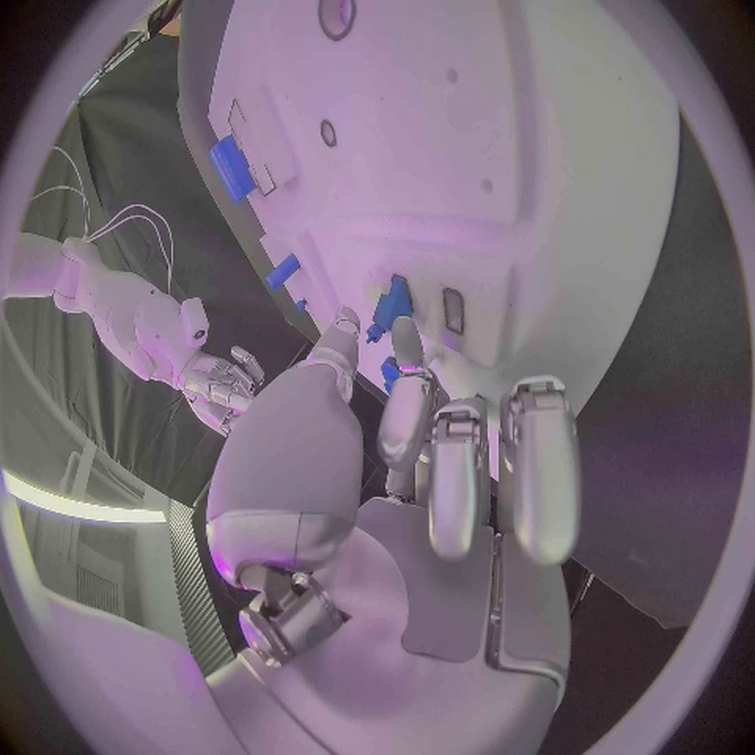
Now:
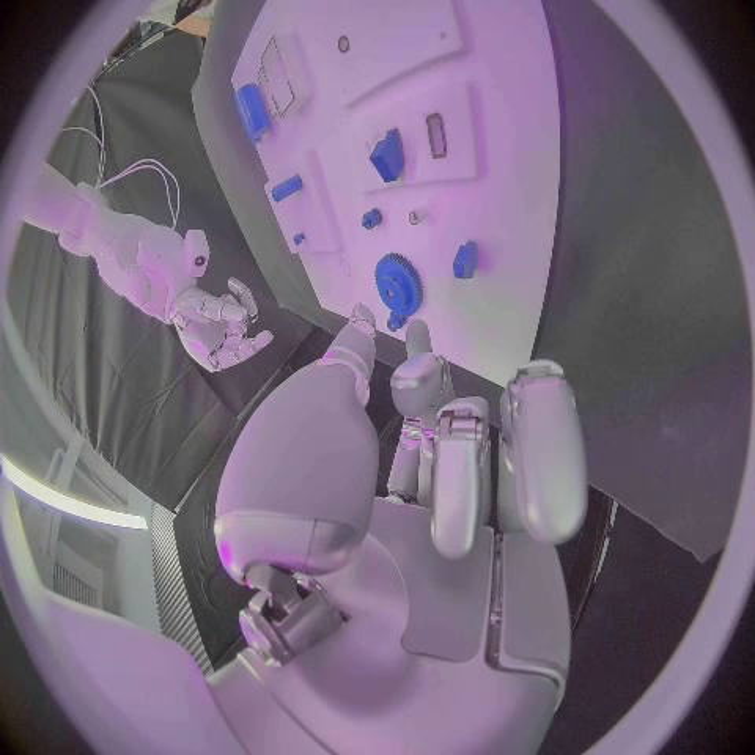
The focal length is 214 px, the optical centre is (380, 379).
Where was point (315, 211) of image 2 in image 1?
[316, 293]
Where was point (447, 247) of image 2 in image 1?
[454, 389]
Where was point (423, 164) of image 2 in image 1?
[435, 327]
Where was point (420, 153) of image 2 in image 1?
[432, 315]
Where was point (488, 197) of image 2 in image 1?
[503, 380]
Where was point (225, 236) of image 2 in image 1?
[229, 245]
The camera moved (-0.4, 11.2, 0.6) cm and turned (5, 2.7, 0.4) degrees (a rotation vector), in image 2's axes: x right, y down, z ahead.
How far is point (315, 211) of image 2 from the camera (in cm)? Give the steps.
Match in image 1: (316, 293)
Lens distortion: too large to triangulate
Depth ≈ 23.4 cm
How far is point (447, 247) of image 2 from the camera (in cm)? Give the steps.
Match in image 1: (454, 389)
Lens distortion: too large to triangulate
Depth ≈ 16.6 cm
